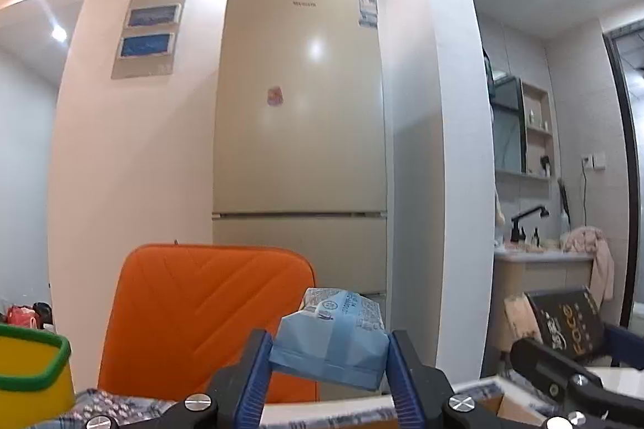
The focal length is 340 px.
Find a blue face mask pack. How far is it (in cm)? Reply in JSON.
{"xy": [334, 339], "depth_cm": 10.7}
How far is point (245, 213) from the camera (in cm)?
94.1
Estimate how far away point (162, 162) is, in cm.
133.4
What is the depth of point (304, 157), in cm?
96.2
